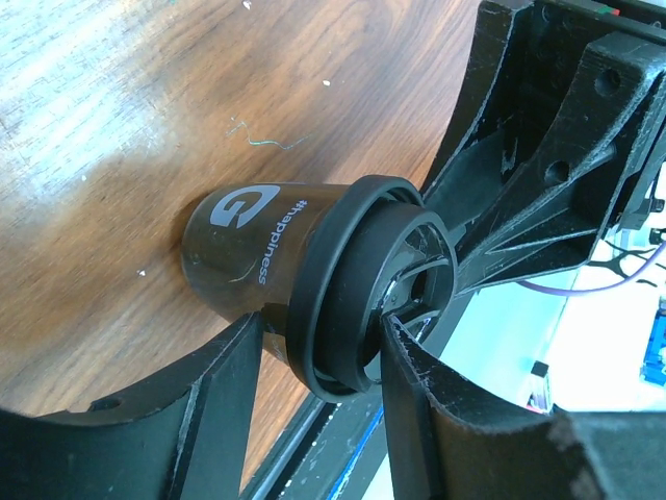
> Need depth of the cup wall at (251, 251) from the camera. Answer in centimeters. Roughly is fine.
15
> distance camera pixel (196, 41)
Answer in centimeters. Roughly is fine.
18
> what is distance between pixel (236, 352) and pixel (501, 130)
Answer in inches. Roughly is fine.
6
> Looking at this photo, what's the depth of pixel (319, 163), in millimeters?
253
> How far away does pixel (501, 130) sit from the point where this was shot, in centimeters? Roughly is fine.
19
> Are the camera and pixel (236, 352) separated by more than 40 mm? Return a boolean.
True
